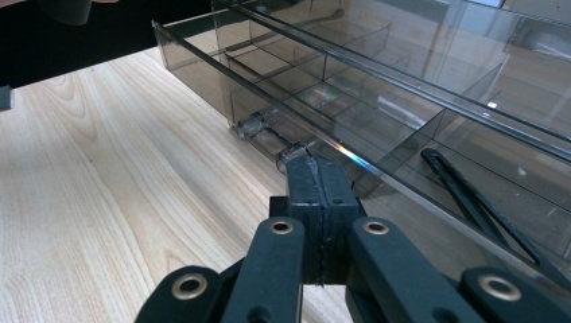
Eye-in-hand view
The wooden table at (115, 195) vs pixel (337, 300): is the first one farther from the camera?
yes
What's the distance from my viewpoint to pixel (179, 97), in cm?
Somewhere near 29 cm.
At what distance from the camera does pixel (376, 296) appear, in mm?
I'd estimate 56 mm.
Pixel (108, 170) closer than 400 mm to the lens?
yes
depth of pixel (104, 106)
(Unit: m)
0.28 m, roughly.
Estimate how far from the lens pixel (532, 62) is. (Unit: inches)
7 in.
